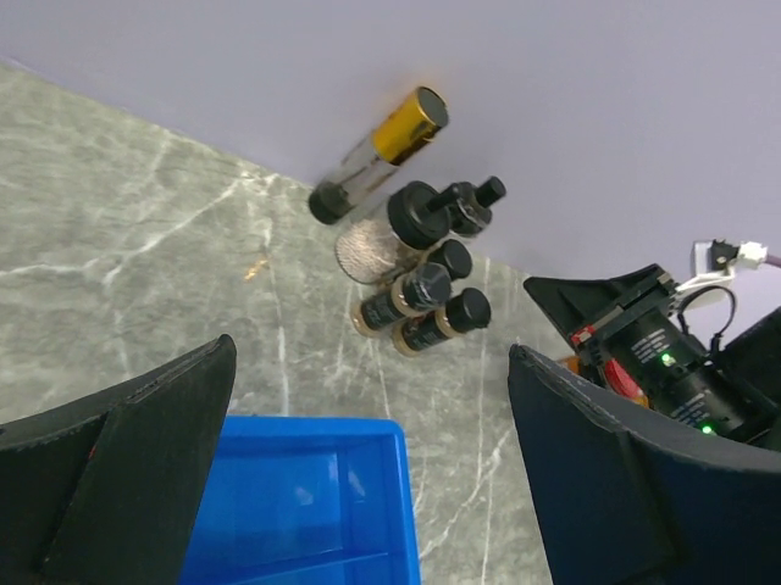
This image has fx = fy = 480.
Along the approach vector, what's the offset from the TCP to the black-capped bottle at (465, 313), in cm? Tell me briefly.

Around 18.4 cm to go.

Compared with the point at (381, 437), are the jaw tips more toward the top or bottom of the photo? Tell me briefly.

The jaw tips are closer to the top edge than the point at (381, 437).

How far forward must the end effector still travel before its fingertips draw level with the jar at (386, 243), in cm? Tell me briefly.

Close to 25.1 cm.

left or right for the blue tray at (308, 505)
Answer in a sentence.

For the blue tray, it's left.

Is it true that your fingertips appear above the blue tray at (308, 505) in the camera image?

Yes.

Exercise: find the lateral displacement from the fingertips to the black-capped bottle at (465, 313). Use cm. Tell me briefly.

Estimate: 7.3 cm right.

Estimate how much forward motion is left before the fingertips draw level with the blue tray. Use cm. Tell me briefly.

Approx. 3.0 cm.

